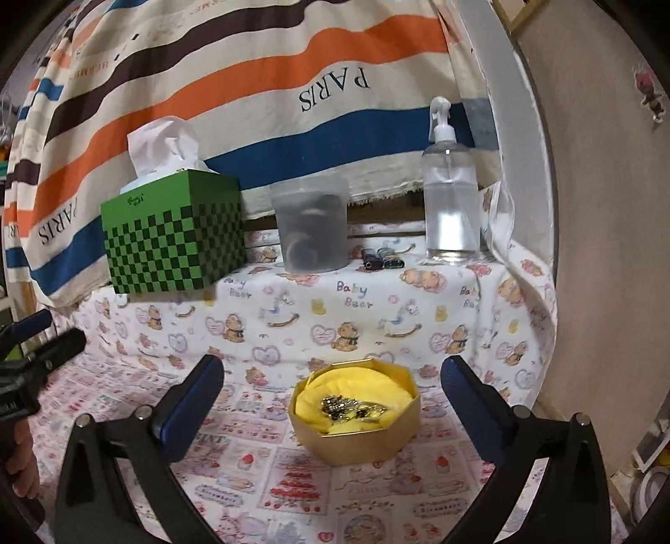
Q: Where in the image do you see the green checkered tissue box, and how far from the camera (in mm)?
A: column 176, row 238, 239 millimeters
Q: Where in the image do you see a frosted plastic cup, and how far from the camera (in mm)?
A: column 312, row 223, 267 millimeters
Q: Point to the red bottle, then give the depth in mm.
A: I can't spot any red bottle.
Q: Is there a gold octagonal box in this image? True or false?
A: True.
